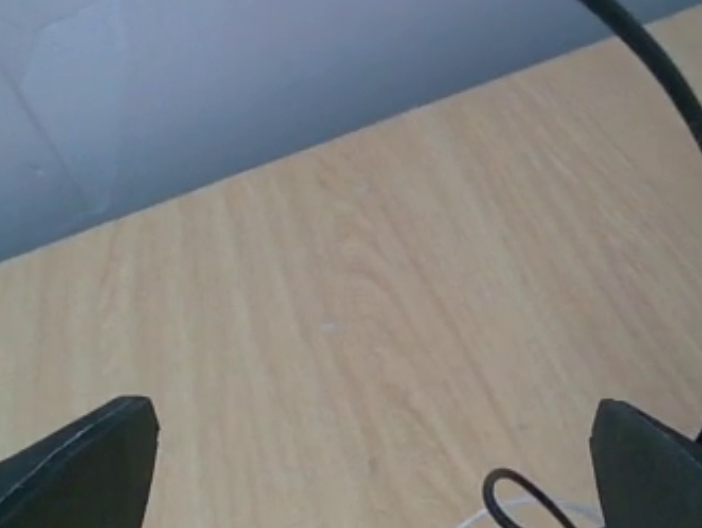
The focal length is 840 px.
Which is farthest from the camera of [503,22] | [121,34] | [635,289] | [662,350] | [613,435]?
[503,22]

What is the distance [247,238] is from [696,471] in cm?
37.8

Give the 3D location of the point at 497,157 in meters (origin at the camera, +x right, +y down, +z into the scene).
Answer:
(0.080, -0.058, 0.457)

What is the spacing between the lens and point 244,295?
1.423 ft

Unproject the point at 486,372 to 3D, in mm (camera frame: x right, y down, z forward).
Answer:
(59, 47, 359)

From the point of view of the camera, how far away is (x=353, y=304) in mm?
408

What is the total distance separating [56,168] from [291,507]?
30.6 centimetres

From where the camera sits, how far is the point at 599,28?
1.853 ft

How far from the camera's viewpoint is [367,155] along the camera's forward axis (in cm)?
48.8

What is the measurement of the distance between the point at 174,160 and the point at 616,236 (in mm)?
296

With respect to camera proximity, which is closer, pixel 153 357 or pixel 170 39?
pixel 153 357

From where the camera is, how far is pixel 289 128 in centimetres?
56.0

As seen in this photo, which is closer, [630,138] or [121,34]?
[630,138]

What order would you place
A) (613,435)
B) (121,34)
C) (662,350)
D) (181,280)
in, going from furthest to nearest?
(121,34) → (181,280) → (662,350) → (613,435)

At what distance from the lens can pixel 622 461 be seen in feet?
0.422

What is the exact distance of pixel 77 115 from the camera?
52.3 centimetres

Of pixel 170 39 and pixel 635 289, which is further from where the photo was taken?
pixel 170 39

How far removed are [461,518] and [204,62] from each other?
32.8cm

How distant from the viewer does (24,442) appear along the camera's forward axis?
1.319 ft

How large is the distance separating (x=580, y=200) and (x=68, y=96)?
308 millimetres

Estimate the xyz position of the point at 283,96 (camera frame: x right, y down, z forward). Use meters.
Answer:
(-0.043, -0.107, 0.545)

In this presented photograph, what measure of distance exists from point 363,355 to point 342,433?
43 millimetres

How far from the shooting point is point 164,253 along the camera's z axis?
0.475m
